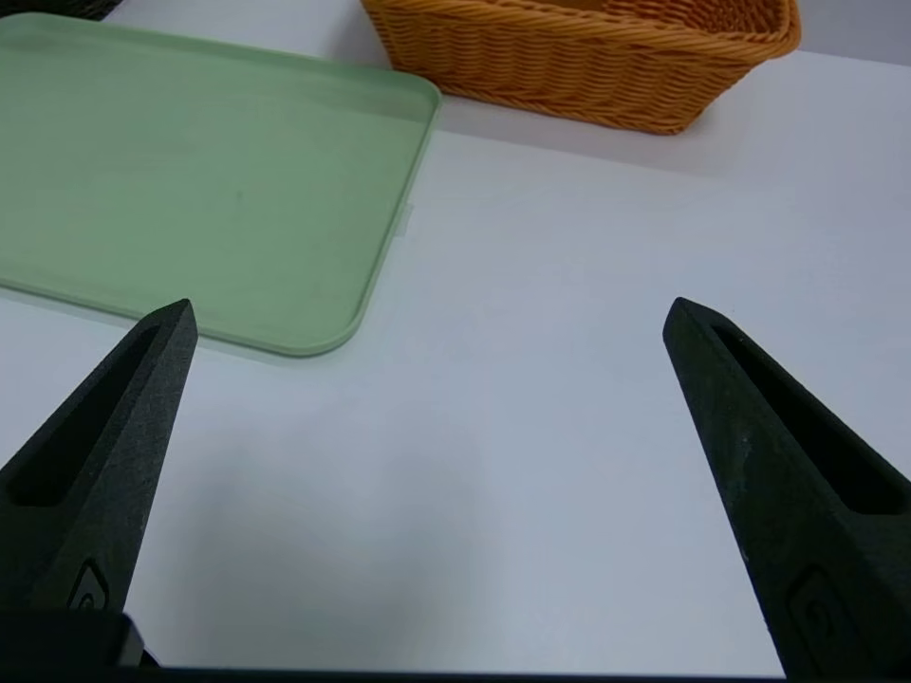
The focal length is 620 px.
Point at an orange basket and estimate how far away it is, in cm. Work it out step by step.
Position in the image: (612, 63)
Opposite edges: (394, 67), (753, 67)
Apparent size = 753 - 394 = 359 px
Real size ≈ 24.1 cm
Distance from the camera = focal length · real size / apparent size = 620 · 24.1 / 359 = 41.6 cm
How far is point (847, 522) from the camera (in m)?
0.07
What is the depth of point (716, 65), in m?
0.38
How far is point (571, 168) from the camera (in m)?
0.42
